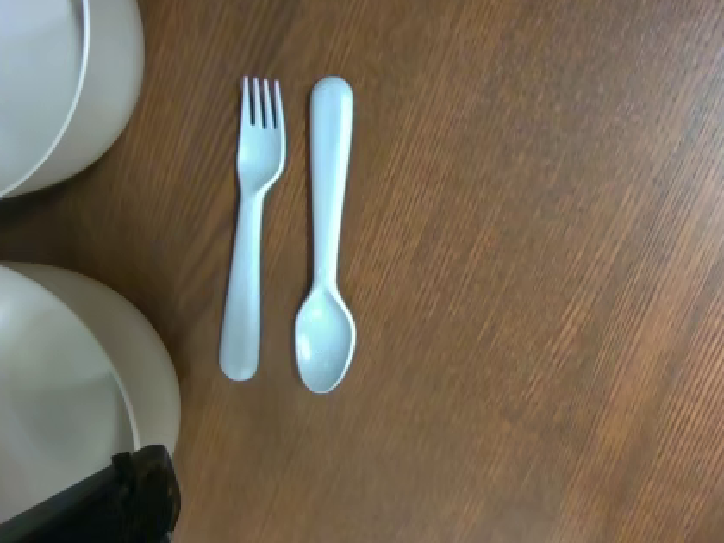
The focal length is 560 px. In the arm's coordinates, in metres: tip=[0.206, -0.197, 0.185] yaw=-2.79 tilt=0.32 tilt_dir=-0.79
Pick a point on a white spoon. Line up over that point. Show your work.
White spoon: at (324, 323)
Going straight down, the gripper lands at: (498, 287)
Offset right in the picture ≈ -0.091 m
Offset up in the picture ≈ -0.021 m
Picture right, in the arm's axes = (cos(yaw), sin(yaw)) = (cos(-2.79), sin(-2.79)) = (-0.939, -0.344)
Picture up, in the arm's axes = (-sin(yaw), cos(yaw)) = (0.344, -0.939)
Move = offset right × picture right + offset up × picture up = -0.091 × (-0.939, -0.344) + (-0.021) × (0.344, -0.939) = (0.078, 0.051) m
New position = tip + move = (0.206, -0.197) + (0.078, 0.051) = (0.284, -0.146) m
Distance to move = √(0.078² + 0.051²) = 0.093 m
Already lined up (within 0.02 m)? 0.093 ≥ 0.02, so no
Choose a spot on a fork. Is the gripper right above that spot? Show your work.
Fork: at (261, 159)
Going straight down, the gripper lands at: (498, 287)
Offset right in the picture ≈ -0.123 m
Offset up in the picture ≈ 0.064 m
Picture right, in the arm's axes = (cos(yaw), sin(yaw)) = (cos(-2.79), sin(-2.79)) = (-0.939, -0.344)
Picture up, in the arm's axes = (-sin(yaw), cos(yaw)) = (0.344, -0.939)
Move = offset right × picture right + offset up × picture up = -0.123 × (-0.939, -0.344) + 0.064 × (0.344, -0.939) = (0.138, -0.018) m
New position = tip + move = (0.206, -0.197) + (0.138, -0.018) = (0.344, -0.215) m
Distance to move = √(0.138² + (-0.018)²) = 0.139 m
Lined up (within 0.02 m)? 0.139 ≥ 0.02, so no
